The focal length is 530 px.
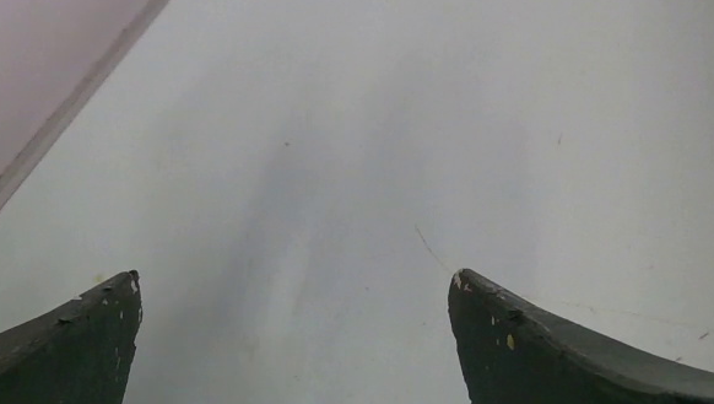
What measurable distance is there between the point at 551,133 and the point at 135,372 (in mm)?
265

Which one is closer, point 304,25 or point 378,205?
point 378,205

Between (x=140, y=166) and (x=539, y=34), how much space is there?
0.28 metres

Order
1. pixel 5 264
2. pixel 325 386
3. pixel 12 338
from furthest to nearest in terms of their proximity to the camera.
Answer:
pixel 5 264
pixel 325 386
pixel 12 338

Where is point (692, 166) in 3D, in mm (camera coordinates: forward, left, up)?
(317, -187, 20)

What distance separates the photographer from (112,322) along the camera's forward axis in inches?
4.72

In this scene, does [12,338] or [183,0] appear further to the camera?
[183,0]

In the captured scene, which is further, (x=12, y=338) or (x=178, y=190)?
(x=178, y=190)

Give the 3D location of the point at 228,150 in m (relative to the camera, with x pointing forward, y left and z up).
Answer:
(0.313, 0.078, 0.031)

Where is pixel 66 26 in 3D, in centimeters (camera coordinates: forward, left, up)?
(36.0, 20.8, 12.6)

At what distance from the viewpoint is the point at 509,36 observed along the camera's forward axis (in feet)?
1.26

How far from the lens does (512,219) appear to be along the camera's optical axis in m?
0.29

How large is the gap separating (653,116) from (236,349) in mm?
282

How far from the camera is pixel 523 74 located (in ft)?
1.18

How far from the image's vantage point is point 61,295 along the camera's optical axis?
25.0cm

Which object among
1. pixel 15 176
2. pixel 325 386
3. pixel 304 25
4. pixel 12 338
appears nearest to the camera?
pixel 12 338

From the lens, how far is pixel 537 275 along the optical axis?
0.27 meters

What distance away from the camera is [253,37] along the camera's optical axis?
37.8 cm

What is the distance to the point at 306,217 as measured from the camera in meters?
0.28

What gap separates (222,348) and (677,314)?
8.38 inches

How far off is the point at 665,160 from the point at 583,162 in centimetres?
4.6

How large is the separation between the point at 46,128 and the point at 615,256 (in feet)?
1.20

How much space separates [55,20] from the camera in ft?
1.15
